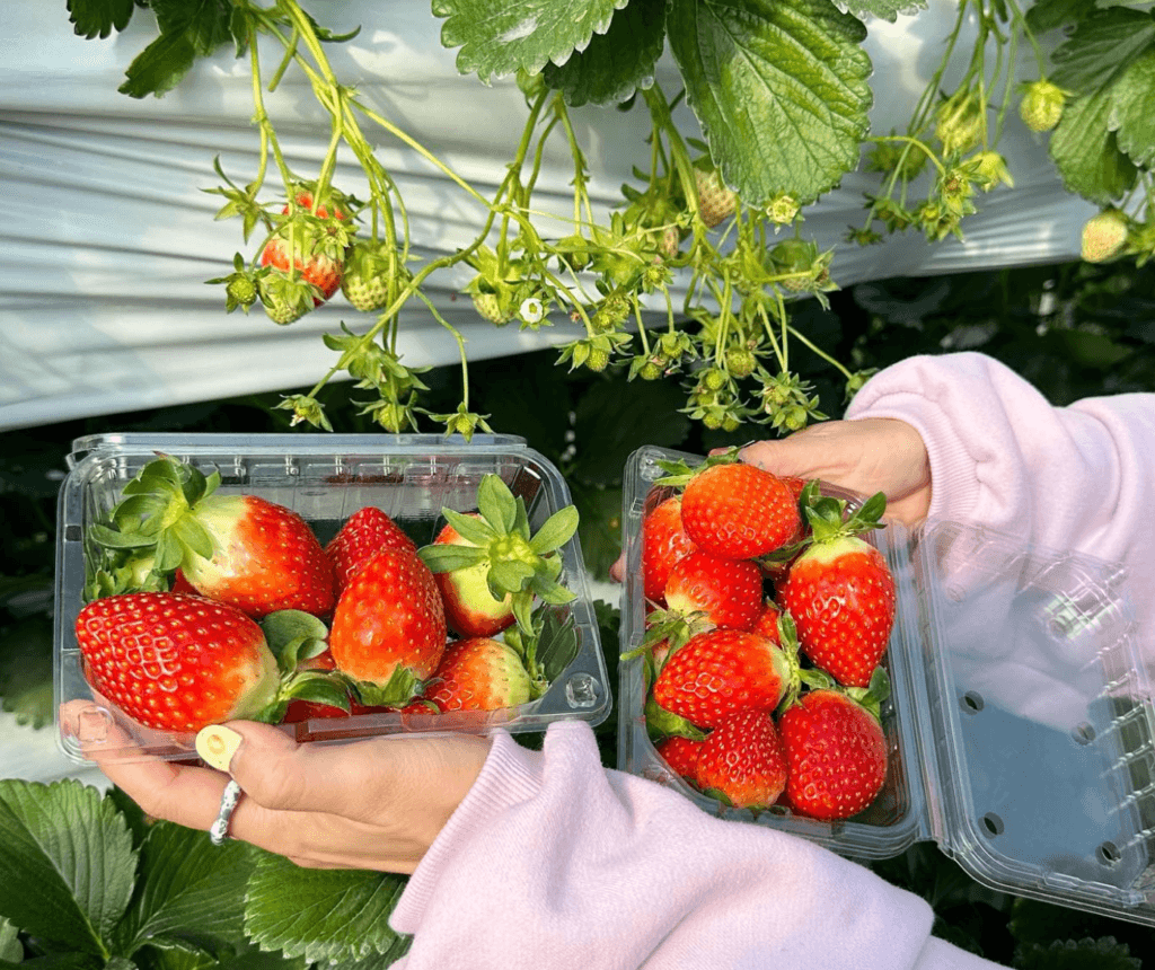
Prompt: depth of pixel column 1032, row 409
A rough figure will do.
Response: 63 centimetres

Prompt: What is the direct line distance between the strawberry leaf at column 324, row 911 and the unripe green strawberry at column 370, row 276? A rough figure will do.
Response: 22 centimetres

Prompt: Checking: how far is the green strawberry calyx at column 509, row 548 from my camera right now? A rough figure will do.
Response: 52 centimetres

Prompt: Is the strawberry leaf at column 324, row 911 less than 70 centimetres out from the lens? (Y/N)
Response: Y

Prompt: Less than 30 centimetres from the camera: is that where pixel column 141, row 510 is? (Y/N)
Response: N

